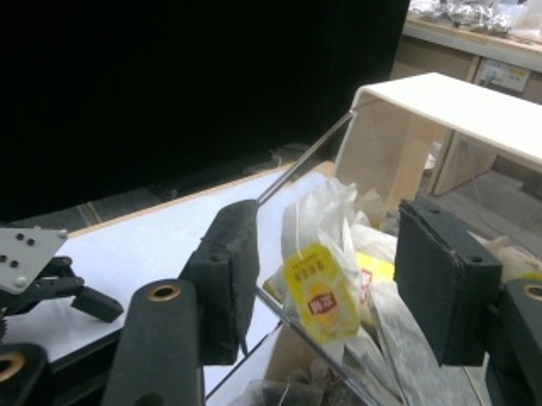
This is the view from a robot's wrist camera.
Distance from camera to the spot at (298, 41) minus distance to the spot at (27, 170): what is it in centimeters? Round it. It's 20cm farther away.
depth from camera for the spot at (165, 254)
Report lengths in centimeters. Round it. 43cm from the camera.
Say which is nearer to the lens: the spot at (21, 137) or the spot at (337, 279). The spot at (337, 279) is nearer.
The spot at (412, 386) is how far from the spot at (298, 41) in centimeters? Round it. Close to 112cm.
